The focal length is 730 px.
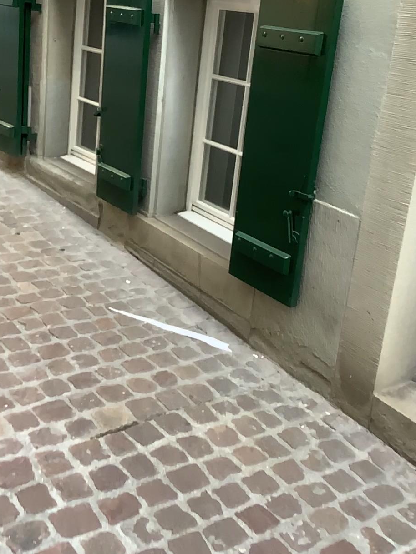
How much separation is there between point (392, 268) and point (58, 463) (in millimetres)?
1099

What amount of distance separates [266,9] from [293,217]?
2.26 ft

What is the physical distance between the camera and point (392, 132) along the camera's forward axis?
2.10 meters

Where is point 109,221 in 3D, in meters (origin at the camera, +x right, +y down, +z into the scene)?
(-0.49, -0.28, 3.62)

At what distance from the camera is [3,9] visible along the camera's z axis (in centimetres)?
417

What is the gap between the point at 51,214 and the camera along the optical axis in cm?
381

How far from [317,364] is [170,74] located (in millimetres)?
1457

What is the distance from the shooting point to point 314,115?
2297mm

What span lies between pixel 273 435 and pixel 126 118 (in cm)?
174

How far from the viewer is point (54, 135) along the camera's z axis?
419 centimetres

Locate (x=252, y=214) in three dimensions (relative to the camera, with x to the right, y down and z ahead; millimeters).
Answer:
(160, -224, 2599)

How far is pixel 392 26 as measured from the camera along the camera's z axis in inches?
79.8

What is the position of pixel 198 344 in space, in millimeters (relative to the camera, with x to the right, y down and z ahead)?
(-37, 246, 2732)

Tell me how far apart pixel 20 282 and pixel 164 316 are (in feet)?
2.04

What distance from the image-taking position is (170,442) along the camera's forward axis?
2.15 m

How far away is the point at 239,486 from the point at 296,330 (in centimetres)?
70

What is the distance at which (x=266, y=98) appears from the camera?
2.45 meters

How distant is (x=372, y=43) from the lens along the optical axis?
212cm
